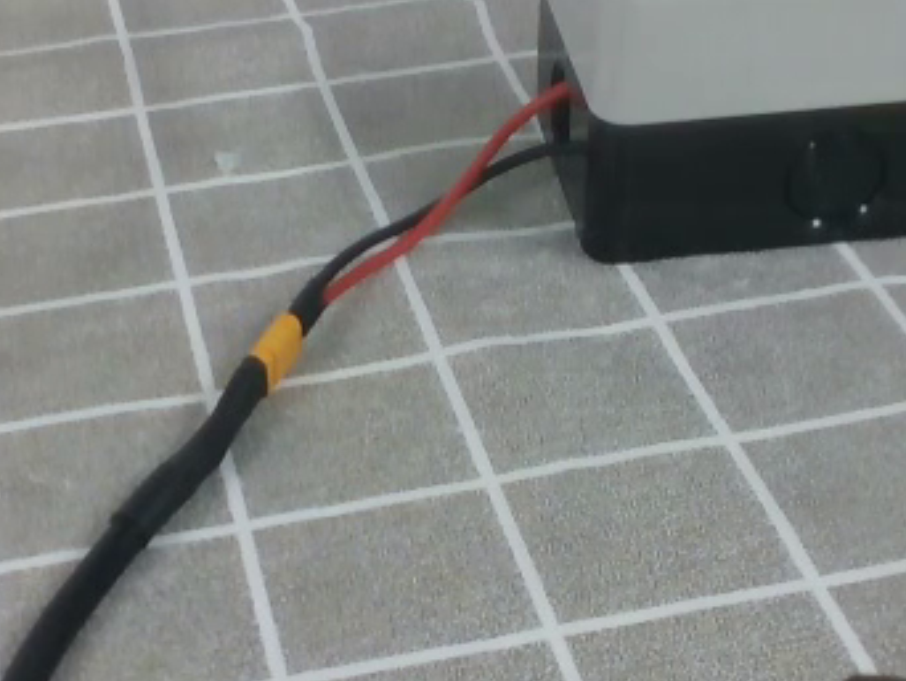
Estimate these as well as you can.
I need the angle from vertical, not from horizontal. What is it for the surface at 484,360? 90 degrees
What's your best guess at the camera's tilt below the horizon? 39 degrees
